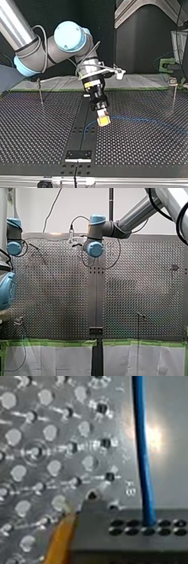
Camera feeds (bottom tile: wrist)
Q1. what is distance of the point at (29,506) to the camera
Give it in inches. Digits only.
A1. 11.9

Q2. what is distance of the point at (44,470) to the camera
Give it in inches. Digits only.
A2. 11.9

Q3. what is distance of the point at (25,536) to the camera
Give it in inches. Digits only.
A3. 12.0

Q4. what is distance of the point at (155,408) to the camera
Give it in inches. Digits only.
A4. 12.3

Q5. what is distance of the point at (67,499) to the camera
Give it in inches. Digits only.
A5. 12.1

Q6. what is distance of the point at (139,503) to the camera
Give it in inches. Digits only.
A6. 12.4

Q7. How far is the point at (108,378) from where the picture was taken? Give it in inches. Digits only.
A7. 11.9

